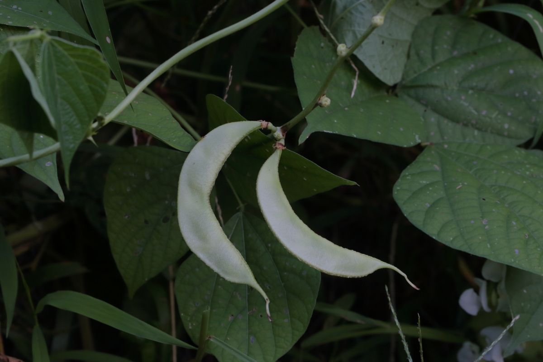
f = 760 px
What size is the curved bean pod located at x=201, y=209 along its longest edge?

I make the curved bean pod located at x=201, y=209 about 2.7 inches.

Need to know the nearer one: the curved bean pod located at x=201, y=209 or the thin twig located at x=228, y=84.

The curved bean pod is in front.

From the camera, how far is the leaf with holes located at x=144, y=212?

Approximately 13.0 inches.

